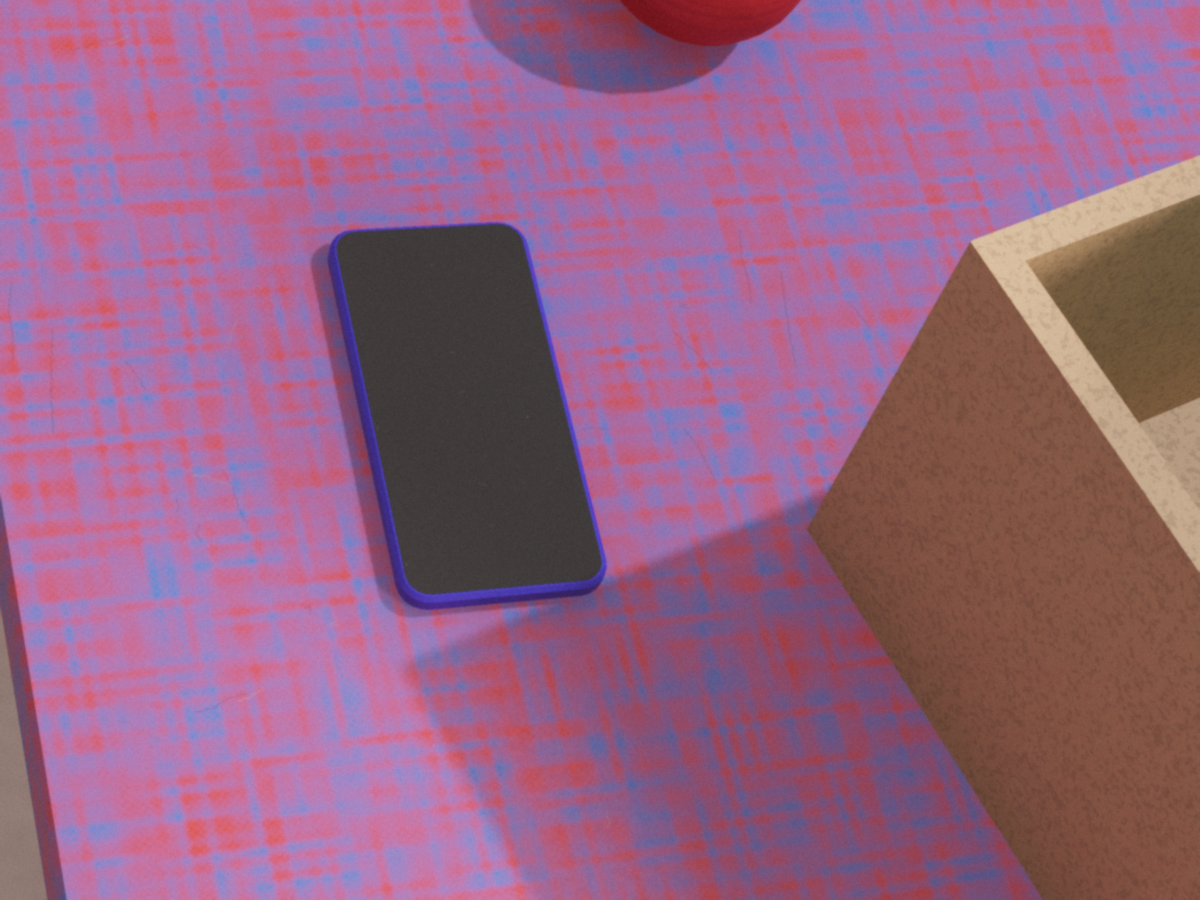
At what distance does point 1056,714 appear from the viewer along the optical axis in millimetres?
919

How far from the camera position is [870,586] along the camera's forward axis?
99.1 centimetres

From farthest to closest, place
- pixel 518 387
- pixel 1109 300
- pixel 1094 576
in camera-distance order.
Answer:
pixel 518 387 → pixel 1109 300 → pixel 1094 576

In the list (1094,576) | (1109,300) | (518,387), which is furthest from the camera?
(518,387)

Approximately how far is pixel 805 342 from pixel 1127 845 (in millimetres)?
231

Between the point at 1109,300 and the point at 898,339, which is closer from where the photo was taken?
the point at 1109,300

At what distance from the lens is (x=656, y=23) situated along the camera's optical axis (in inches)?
42.67

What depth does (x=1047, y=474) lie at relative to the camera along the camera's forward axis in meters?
0.880

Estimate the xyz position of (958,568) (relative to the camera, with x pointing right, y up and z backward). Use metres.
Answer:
(0.112, -0.037, -0.940)

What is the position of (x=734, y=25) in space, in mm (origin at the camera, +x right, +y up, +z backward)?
(48, 151, -1077)

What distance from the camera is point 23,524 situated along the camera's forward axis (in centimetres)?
95.0

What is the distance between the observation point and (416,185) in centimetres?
105.3

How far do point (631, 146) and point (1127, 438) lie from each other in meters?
0.291

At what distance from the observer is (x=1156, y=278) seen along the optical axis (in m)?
0.947

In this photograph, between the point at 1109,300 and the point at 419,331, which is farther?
the point at 419,331

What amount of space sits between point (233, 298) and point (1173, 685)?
1.130ft

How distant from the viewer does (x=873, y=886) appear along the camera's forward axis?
0.951m

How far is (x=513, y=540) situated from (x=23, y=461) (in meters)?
0.159

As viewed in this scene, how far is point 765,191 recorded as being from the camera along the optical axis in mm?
1087

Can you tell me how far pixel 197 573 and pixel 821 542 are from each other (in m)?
0.209

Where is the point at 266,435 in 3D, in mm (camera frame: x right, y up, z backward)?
(-109, 5, -987)

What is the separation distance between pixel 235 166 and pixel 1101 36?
347mm

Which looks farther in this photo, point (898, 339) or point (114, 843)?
point (898, 339)
